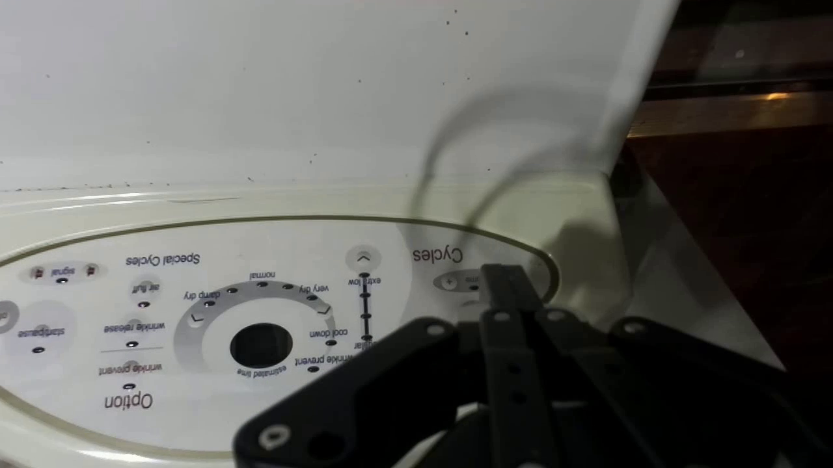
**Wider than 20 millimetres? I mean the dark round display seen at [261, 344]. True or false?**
true

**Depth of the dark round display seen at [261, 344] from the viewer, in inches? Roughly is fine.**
Somewhere near 11 inches.

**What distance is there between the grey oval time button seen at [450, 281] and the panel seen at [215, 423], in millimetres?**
I get 153 millimetres.

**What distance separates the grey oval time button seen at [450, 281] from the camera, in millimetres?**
293 millimetres or so.

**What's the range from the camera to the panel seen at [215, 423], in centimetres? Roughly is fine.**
It's about 26 centimetres away.

